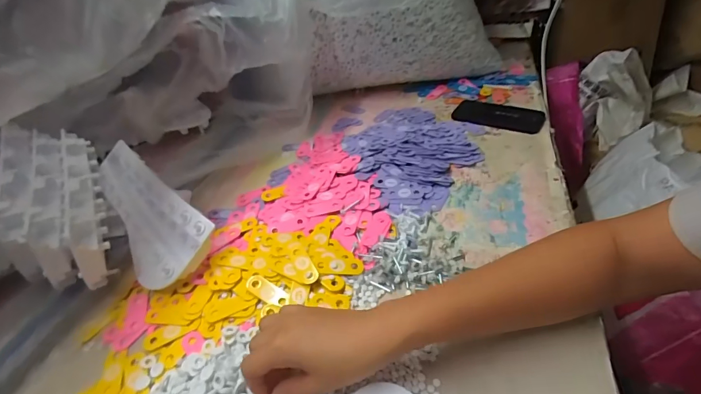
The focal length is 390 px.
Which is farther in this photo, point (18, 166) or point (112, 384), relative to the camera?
point (18, 166)

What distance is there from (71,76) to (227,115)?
428mm

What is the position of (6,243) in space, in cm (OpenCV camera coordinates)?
(-37.6, 5.1, 42.3)

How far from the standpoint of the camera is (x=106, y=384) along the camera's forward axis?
41.4cm

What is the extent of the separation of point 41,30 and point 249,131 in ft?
1.520

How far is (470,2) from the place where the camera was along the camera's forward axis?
0.822 metres

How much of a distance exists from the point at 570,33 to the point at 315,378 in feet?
3.759

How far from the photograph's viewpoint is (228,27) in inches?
22.14

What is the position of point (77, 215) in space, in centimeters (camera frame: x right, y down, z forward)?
(-30.9, 2.0, 43.7)

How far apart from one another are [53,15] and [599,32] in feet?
4.109

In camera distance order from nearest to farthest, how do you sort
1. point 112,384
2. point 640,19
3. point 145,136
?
1. point 112,384
2. point 145,136
3. point 640,19

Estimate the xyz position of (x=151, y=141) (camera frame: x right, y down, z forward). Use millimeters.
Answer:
(-386, -108, 748)

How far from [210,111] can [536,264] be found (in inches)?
27.78

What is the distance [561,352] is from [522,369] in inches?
1.72

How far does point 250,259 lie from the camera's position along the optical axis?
1.688 ft

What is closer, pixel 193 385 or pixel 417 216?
pixel 193 385

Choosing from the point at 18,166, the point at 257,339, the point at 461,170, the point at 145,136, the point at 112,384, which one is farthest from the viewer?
the point at 145,136

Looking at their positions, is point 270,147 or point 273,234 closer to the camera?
point 273,234

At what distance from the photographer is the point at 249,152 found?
746 millimetres

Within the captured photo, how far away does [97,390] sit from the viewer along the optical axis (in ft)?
1.344

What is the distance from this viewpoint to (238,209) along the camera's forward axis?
0.622 meters

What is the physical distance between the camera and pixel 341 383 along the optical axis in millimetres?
337

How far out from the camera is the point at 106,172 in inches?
22.28
